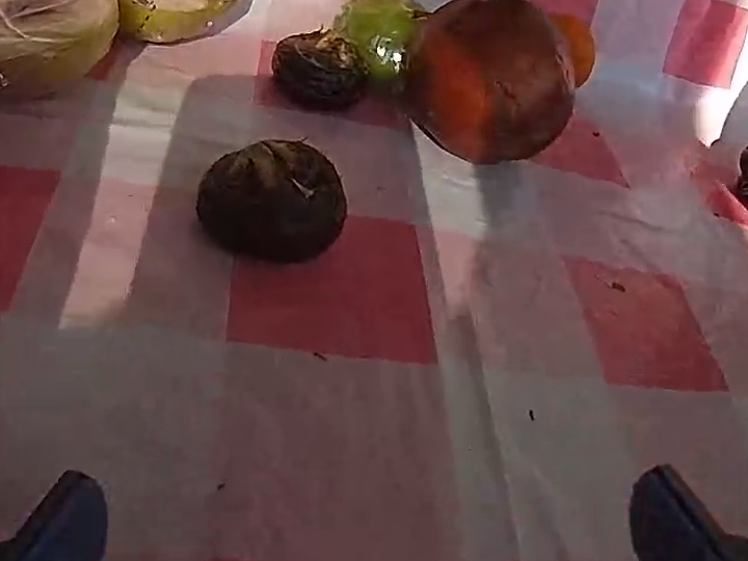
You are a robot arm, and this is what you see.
> open gripper how much for the dark fruit at (271, 197)? A rough figure will do.
about 41 millimeters
> Can you tell how far the green fruit at (381, 20) is from the camera? A rough figure will do.
about 251 millimeters
> The large reddish-brown fruit at (490, 72) and the dark fruit at (271, 197): which of them is farther from the lens?
the large reddish-brown fruit
